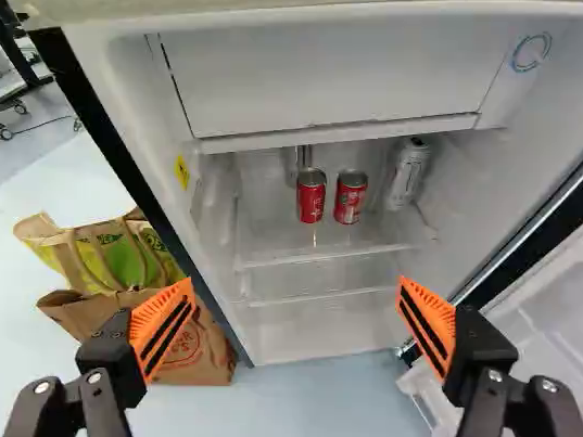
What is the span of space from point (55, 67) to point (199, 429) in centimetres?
73.2

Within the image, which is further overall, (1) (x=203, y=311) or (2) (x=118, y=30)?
(1) (x=203, y=311)

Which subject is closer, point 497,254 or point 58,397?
point 58,397

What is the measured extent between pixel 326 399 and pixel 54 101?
2647 mm

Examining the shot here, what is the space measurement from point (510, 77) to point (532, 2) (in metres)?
0.16

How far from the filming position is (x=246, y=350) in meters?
0.56

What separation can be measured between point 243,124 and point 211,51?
7.3cm

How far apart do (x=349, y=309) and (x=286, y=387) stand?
0.27 meters

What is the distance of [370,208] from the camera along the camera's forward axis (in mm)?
753

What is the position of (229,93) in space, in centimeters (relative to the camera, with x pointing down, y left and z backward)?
(-11.8, 5.9, -25.0)

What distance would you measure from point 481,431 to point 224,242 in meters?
0.37

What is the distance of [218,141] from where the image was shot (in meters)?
0.30

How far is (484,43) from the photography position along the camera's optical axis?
247 mm

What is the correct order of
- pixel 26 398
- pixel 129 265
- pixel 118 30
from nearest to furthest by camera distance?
pixel 26 398, pixel 118 30, pixel 129 265

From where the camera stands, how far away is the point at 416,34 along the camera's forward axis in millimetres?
230

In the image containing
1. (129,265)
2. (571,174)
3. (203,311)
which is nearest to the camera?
(571,174)

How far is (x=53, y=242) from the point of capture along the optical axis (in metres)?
0.69

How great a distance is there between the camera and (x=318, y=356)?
68.6cm

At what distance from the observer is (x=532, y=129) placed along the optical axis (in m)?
0.29

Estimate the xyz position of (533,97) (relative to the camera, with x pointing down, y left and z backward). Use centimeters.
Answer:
(-13.7, -27.3, -28.8)

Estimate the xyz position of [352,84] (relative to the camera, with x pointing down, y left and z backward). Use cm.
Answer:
(-13.4, -6.1, -26.1)

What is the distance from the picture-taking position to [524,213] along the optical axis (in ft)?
1.04

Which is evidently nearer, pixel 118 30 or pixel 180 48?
pixel 118 30
